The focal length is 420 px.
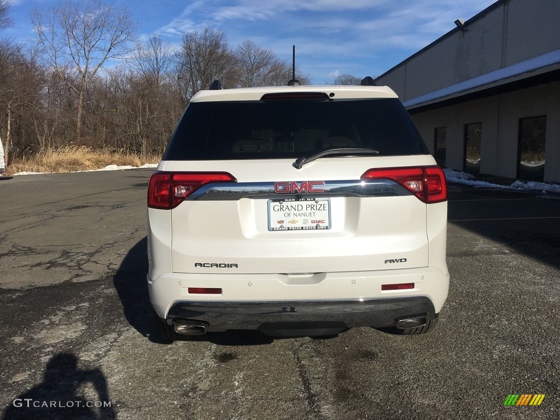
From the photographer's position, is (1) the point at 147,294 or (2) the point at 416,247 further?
(1) the point at 147,294

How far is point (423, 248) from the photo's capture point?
102 inches

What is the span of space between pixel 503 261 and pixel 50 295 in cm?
541

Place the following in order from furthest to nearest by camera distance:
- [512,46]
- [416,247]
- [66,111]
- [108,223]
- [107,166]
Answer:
1. [66,111]
2. [107,166]
3. [512,46]
4. [108,223]
5. [416,247]

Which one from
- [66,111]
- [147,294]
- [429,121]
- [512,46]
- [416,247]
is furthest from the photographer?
[66,111]

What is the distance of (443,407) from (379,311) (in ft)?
2.15

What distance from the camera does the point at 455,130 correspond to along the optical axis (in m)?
20.5

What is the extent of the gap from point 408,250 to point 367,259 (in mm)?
257

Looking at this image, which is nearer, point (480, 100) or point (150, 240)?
point (150, 240)

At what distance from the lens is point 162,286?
263cm

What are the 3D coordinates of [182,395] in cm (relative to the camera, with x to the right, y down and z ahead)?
(-61, 117, 267)

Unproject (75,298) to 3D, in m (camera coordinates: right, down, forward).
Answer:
(-2.14, 0.92, 4.41)

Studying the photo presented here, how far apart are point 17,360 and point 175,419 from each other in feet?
4.96

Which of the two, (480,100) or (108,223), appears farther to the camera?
(480,100)

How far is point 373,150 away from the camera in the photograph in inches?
104

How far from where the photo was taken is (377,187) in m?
2.55

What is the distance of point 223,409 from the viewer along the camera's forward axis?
8.26 feet

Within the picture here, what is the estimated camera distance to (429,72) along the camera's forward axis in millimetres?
23812

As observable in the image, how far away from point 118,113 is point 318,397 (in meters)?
38.4

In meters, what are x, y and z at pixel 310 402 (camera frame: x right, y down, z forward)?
(0.19, 1.17, 2.56)

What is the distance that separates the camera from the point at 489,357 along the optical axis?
302 cm

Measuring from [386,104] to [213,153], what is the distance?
1.24m

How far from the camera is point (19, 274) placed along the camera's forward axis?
208 inches
